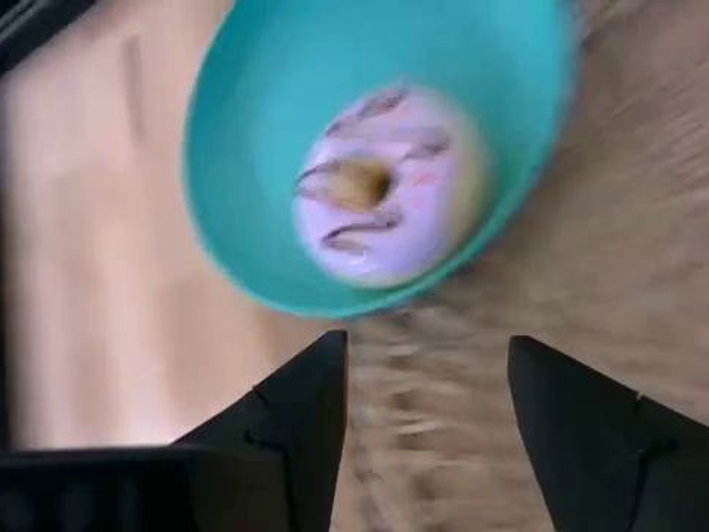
From the camera, how far is the spot at x=399, y=269?
Answer: 17.3 centimeters.
From the camera, how far is the spot at x=353, y=243?
Answer: 17.9 centimeters.
From the camera, how far is the spot at x=59, y=149?
Answer: 35.3 centimeters.
From the camera, how far is the spot at x=262, y=254?
Answer: 23.5 centimeters.
From the camera, how far is the spot at x=531, y=430?
Answer: 9.2 centimeters.
